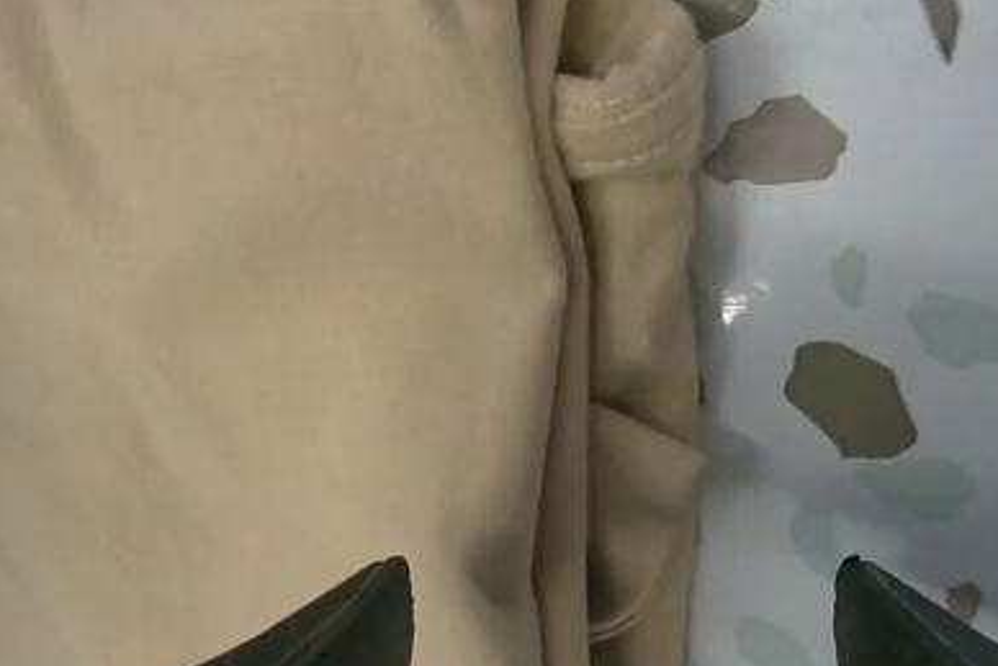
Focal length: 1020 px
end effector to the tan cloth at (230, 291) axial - 2in
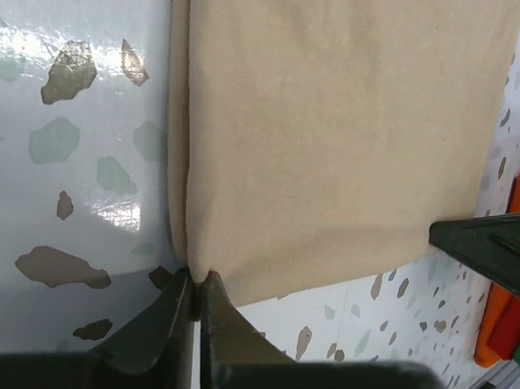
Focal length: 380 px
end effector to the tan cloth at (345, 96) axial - 3in
